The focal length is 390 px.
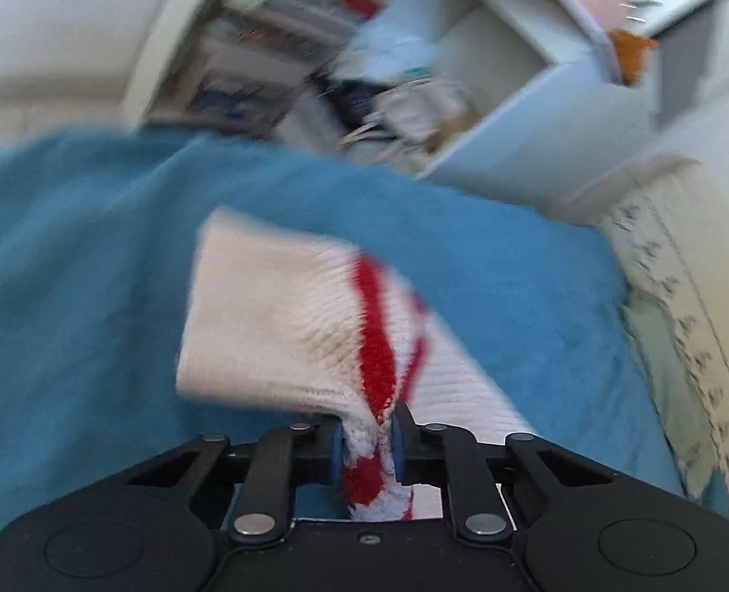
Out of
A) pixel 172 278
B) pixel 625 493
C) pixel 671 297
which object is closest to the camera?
pixel 625 493

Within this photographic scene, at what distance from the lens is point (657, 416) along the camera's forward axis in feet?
2.70

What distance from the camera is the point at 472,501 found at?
6.4 cm

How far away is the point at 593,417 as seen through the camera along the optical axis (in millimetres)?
462

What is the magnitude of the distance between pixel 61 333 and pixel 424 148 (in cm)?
66.0

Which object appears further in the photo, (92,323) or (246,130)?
(246,130)

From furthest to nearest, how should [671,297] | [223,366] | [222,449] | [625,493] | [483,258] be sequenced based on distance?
[671,297] → [483,258] → [223,366] → [222,449] → [625,493]

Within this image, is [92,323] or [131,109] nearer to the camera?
[92,323]

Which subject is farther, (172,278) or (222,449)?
(172,278)

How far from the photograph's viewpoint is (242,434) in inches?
6.74

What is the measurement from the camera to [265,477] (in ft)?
0.24

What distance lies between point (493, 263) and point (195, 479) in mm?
419

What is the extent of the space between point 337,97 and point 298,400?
706 millimetres

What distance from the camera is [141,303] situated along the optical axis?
175 mm

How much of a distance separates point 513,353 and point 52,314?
38.2 cm

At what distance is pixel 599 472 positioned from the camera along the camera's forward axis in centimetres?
7.0

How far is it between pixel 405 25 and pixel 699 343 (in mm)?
1404

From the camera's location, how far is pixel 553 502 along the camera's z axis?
2.36 inches

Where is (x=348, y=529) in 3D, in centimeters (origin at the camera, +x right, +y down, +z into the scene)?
(-0.3, 4.0, 5.8)

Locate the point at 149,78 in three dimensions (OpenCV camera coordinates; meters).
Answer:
(-0.404, -0.415, 0.570)

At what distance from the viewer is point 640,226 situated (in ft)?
3.86

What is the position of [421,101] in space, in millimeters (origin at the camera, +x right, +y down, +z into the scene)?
(103, -364, 661)

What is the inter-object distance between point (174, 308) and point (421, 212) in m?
0.27
